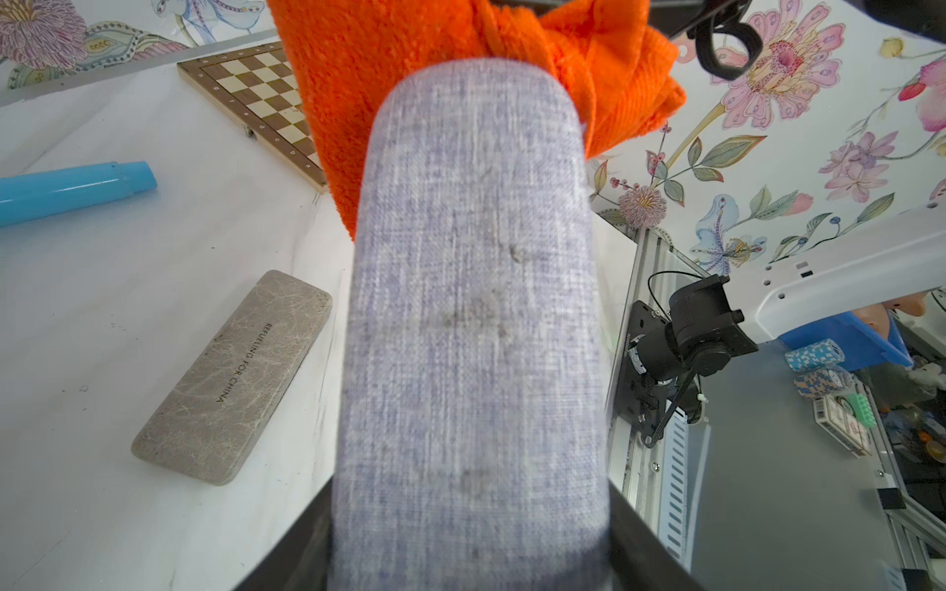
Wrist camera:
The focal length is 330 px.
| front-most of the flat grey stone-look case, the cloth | The cloth. |
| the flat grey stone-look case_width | 7.0 centimetres. |
